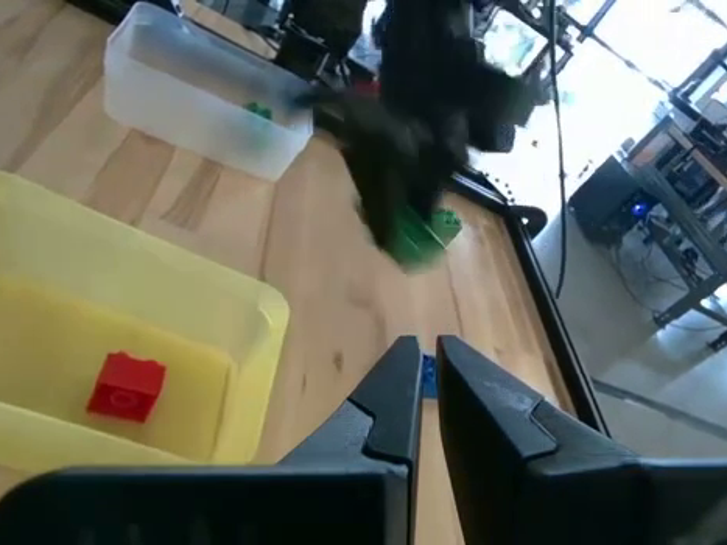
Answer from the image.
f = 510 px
Could you tell me how far apart the red block at (x=129, y=380) and the yellow tray at (x=39, y=287) really are?
A: 16.9 cm B: 9.7 cm
=> B
distance camera the red block at (x=129, y=380)
A: 27.0 cm B: 63.9 cm C: 17.6 cm D: 41.5 cm
=> A
Do you know how wide the red block at (x=129, y=380) is?
A: 3.1 cm B: 0.9 cm C: 1.7 cm
=> A
